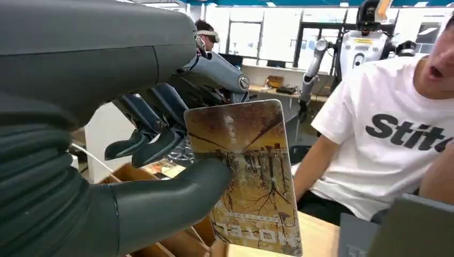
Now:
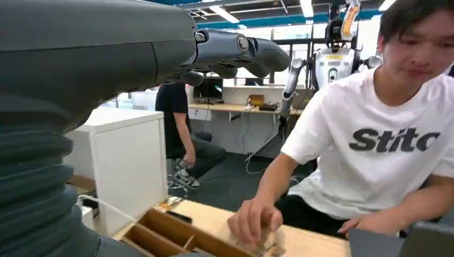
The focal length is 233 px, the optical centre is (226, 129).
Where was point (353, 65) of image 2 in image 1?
[383, 51]
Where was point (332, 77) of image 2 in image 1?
[357, 63]
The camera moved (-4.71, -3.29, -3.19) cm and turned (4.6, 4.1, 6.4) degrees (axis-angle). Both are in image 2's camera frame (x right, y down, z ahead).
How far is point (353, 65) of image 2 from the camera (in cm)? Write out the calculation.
Same point in image 1: (383, 51)
Lens distortion: small
With the camera's turn undone = (383, 51) rotated by (-4.6, -4.1, -6.4) degrees = (348, 59)
Shift in y = 59 - 65 = -6 px, too small to triangulate
Depth by eye ≈ 171.4 cm
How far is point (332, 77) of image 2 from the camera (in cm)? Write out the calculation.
Same point in image 1: (357, 63)
Lens distortion: small
With the camera's turn undone = (357, 63) rotated by (-4.6, -4.1, -6.4) degrees = (327, 72)
Shift in x = 327 - 332 = -5 px, too small to triangulate
Depth by eye ≈ 174.8 cm
